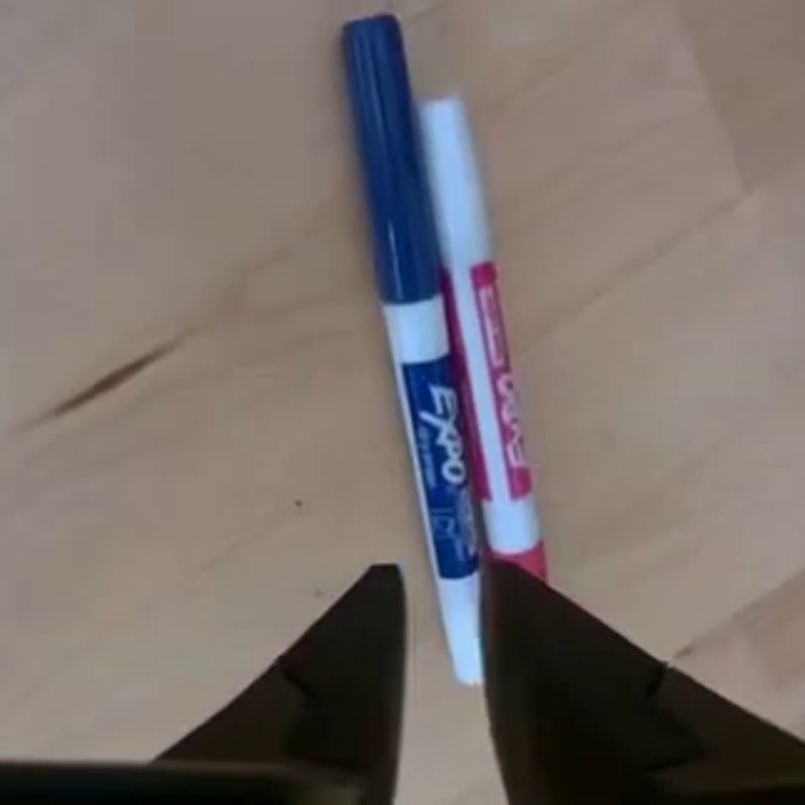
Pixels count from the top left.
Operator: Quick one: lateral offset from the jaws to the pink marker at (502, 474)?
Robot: 2.2 centimetres to the right
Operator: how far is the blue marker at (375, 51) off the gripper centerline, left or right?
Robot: 0.5 centimetres to the left
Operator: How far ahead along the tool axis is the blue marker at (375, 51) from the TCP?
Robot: about 5.0 centimetres
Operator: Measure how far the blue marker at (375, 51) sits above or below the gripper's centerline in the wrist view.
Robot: 7.3 centimetres up
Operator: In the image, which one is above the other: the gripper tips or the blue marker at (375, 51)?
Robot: the blue marker at (375, 51)
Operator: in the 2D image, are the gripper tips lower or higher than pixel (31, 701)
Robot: higher
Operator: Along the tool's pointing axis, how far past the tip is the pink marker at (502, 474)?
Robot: about 5.7 centimetres
